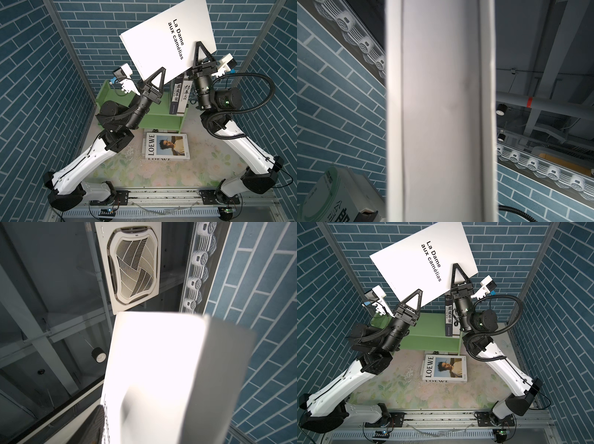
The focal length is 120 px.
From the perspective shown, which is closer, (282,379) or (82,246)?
(282,379)

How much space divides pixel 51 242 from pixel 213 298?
81.56 inches

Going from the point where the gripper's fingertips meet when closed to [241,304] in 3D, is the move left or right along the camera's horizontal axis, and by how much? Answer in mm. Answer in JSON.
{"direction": "right", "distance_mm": 305}

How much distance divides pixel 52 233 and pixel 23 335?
123.6cm

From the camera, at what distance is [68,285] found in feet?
6.127

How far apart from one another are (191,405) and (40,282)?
2255mm

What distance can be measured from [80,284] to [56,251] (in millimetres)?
472

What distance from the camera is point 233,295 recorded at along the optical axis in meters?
0.434

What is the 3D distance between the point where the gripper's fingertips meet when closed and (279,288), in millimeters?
470

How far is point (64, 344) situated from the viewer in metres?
2.159

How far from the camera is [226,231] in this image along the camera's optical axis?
15.03 inches

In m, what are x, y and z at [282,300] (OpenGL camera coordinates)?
(0.358, 0.083, -0.363)

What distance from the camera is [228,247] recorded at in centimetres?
39.2

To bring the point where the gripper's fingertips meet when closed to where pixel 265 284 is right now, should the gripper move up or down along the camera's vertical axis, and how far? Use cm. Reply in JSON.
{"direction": "up", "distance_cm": 18.0}

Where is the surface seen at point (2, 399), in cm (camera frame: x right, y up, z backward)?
(-176.6, -75.1, -137.7)

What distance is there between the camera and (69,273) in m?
1.822

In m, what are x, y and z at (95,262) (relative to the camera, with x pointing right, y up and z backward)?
(-0.578, 0.709, -1.355)

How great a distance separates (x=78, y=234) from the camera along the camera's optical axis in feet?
5.747

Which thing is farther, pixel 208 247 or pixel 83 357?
pixel 83 357

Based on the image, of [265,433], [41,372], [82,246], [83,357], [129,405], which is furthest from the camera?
[83,357]

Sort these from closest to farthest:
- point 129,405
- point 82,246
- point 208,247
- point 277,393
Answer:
1. point 129,405
2. point 208,247
3. point 277,393
4. point 82,246

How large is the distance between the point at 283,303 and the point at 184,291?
0.285 m

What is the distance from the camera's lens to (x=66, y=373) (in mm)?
1839

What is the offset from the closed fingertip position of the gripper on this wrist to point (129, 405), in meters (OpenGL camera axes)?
(-0.008, 0.001, -0.003)

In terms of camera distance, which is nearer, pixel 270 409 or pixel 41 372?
pixel 270 409

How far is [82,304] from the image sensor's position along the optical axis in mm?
1975

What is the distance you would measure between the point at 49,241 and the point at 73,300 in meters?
0.734
